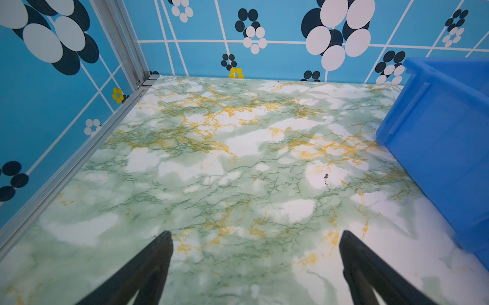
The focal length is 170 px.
* **the blue bin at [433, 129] horizontal offset from tool tip:** Right: 21 cm.
* **fingertips to the blue bin along approach axis:** 12 cm.
* **Fingers up or down in cam image for the blue bin:** Up.
